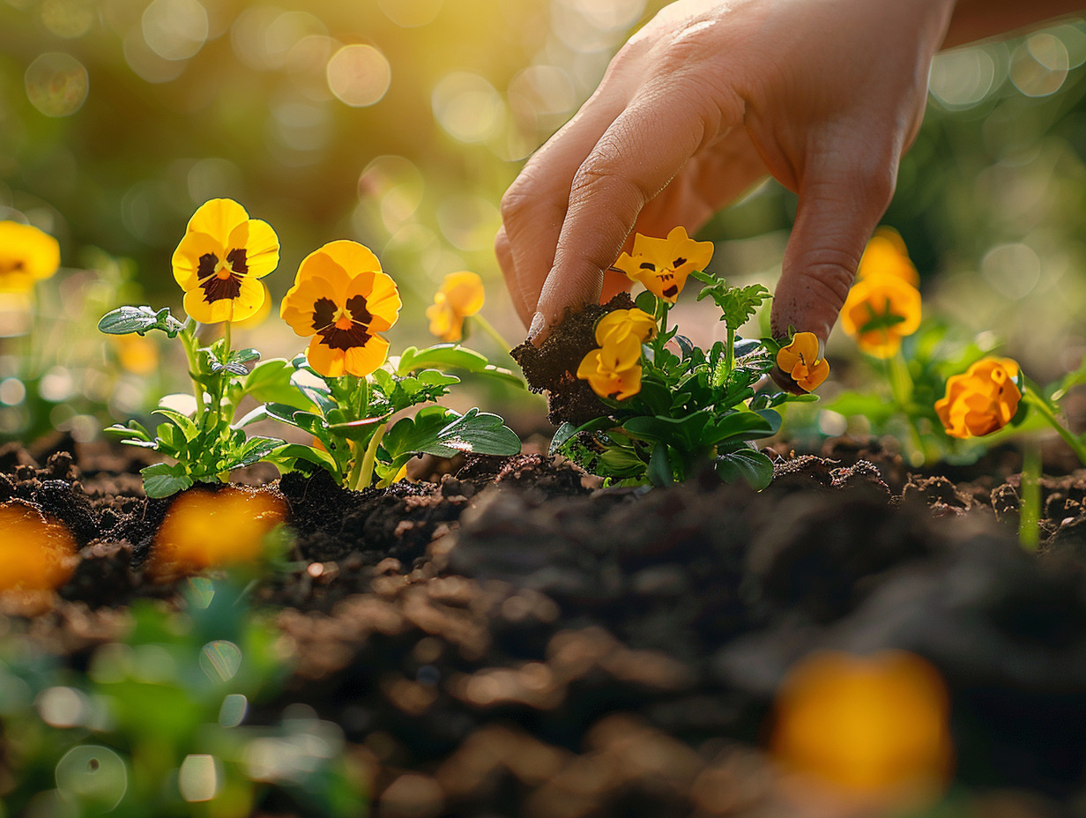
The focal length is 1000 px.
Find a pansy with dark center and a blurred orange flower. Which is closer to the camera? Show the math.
Pansy with dark center: at (342, 308), depth ≈ 32.1 cm
Blurred orange flower: at (866, 725), depth ≈ 18.9 cm
Depths: 18.9 < 32.1
Closer to the camera: blurred orange flower
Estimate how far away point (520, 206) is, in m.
0.370
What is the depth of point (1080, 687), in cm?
19.7
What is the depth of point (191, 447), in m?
0.330
